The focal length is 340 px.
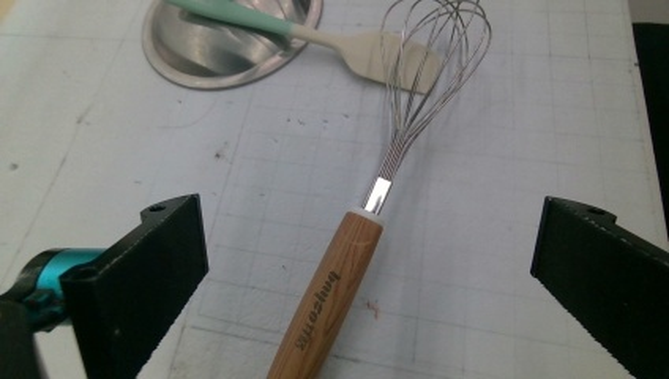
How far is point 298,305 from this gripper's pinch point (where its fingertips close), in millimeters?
83

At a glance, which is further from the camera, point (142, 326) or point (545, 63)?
point (545, 63)

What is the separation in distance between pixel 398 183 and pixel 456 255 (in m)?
0.052

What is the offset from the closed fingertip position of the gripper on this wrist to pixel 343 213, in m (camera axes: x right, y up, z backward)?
(-0.005, -0.007, -0.089)

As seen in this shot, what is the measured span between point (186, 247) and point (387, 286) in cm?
12.6

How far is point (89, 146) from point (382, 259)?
0.220m

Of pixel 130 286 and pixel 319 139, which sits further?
pixel 319 139

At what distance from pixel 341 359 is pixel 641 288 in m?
0.141

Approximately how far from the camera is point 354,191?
0.207 m

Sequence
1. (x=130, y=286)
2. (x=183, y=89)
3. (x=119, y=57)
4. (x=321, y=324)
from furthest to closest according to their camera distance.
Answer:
(x=119, y=57) → (x=183, y=89) → (x=321, y=324) → (x=130, y=286)

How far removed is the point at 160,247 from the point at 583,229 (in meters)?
0.093

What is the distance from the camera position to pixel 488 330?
0.561ft

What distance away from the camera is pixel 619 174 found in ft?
0.629

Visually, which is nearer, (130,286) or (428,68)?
(130,286)

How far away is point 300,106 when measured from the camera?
0.234m

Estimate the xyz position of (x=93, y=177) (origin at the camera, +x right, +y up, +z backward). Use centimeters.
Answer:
(-16.5, 0.8, -23.3)

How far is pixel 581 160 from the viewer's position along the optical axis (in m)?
0.197

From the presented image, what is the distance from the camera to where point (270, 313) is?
18.6 cm

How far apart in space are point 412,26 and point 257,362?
24.1cm

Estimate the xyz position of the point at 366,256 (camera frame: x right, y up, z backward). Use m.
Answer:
(0.016, -0.033, -0.172)

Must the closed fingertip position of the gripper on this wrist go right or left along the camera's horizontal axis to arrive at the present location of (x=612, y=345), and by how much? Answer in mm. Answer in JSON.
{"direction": "right", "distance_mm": 47}

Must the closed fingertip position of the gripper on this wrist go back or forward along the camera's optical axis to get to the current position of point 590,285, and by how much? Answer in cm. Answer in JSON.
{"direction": "back", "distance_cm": 4.0}

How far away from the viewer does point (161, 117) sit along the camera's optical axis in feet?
0.802

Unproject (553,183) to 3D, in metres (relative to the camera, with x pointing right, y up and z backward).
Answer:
(0.124, 0.003, -0.194)

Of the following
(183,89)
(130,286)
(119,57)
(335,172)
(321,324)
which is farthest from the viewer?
(119,57)

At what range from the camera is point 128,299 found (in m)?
0.063

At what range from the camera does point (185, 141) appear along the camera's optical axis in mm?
234
